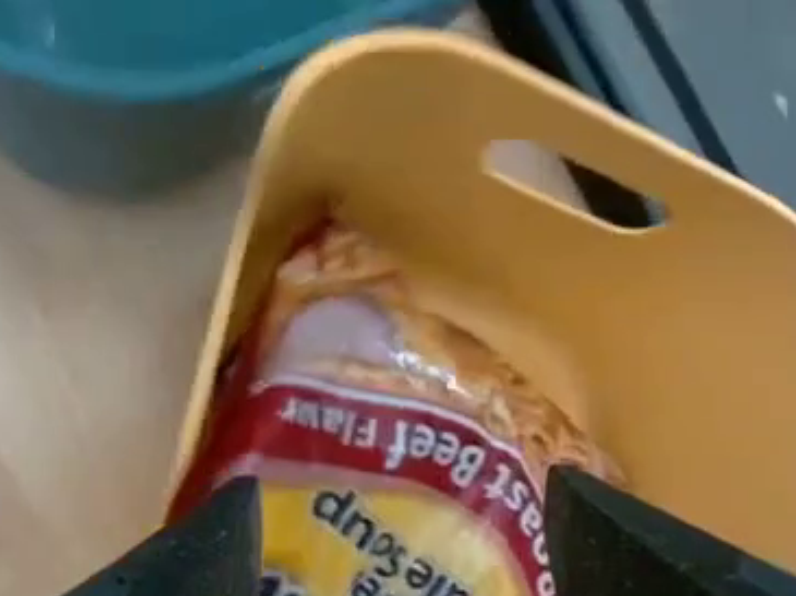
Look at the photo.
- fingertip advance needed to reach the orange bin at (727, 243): 7.7cm
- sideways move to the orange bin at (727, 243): 8.5cm right
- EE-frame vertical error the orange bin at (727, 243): 3.0cm up
